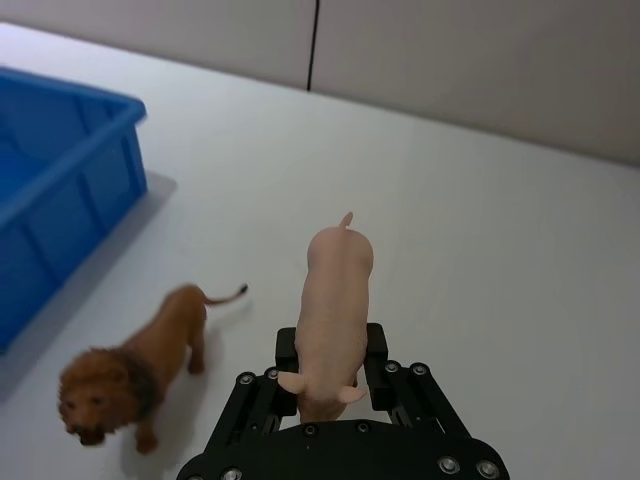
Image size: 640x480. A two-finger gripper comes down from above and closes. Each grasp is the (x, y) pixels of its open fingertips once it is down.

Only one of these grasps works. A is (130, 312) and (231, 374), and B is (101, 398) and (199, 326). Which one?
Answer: A

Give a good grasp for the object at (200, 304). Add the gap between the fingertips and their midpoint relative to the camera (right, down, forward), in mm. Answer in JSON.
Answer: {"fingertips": [[109, 338], [201, 382]], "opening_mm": 49, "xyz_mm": [-73, 53, 174]}

